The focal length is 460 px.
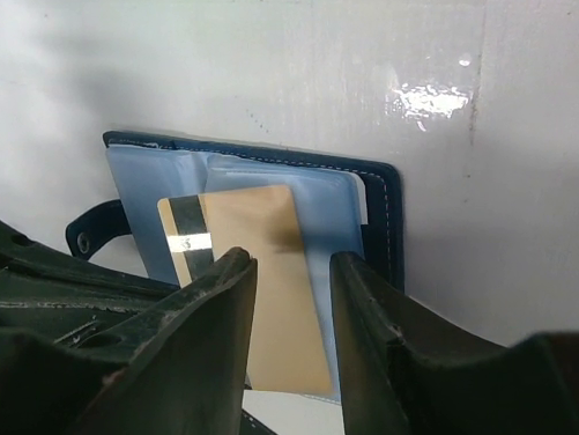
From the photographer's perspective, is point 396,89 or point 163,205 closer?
point 396,89

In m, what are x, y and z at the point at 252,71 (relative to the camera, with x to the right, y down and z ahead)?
(-0.012, -0.048, 0.148)

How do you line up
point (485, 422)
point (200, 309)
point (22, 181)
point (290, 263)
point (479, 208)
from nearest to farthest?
point (485, 422) → point (200, 309) → point (479, 208) → point (290, 263) → point (22, 181)

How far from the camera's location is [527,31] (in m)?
0.092

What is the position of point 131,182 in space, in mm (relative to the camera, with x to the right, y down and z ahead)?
(-74, -17, 212)

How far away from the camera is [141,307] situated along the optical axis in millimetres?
174

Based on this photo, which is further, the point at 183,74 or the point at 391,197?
the point at 183,74

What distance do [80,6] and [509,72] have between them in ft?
0.609

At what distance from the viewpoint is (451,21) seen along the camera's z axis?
0.332ft

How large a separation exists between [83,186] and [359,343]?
0.232 m

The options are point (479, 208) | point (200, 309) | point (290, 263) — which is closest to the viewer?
point (200, 309)

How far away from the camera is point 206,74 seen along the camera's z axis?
0.536 feet

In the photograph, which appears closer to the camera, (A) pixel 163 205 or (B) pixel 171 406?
(B) pixel 171 406

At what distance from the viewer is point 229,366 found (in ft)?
0.364

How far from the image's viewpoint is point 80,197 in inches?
11.47

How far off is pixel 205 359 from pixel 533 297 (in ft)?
0.280

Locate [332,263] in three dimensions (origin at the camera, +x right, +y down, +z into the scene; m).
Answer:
(0.014, 0.014, 0.145)

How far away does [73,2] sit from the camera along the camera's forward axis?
20.3cm

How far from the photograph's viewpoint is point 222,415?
0.341 ft

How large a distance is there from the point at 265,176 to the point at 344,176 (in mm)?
31

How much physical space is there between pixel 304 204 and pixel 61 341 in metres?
0.104

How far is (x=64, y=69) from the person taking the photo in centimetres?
23.5

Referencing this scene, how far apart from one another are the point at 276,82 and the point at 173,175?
7.0 centimetres
